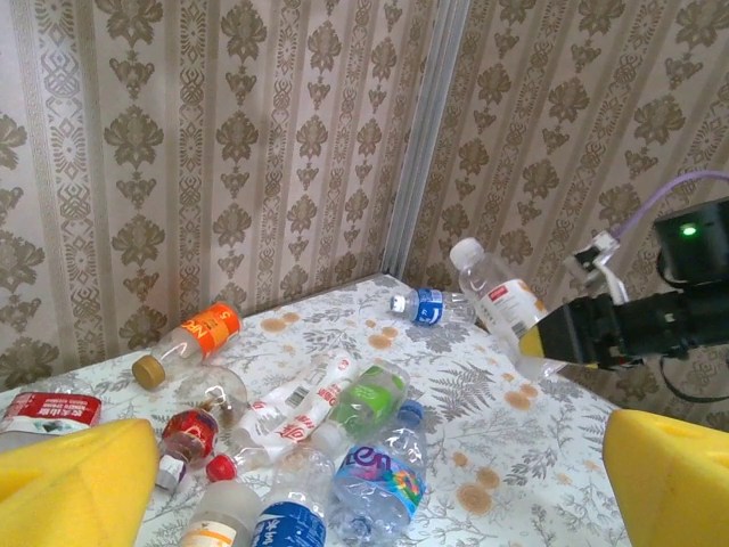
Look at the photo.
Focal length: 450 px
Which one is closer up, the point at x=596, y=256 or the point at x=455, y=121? Of the point at x=596, y=256 and the point at x=455, y=121, the one in front from the camera's view is the point at x=596, y=256.
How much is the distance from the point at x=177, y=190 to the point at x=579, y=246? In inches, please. Measured in 3D, the distance from the point at x=177, y=190 to the point at x=579, y=246 is 25.8 inches.
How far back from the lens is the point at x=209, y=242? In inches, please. From the lens, the point at x=209, y=242 is about 26.1 inches away.
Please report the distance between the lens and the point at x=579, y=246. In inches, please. The camera sees the point at x=579, y=246 at a depth of 30.6 inches.
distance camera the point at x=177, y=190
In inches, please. The camera sees the point at x=177, y=190 at a depth of 23.3 inches.
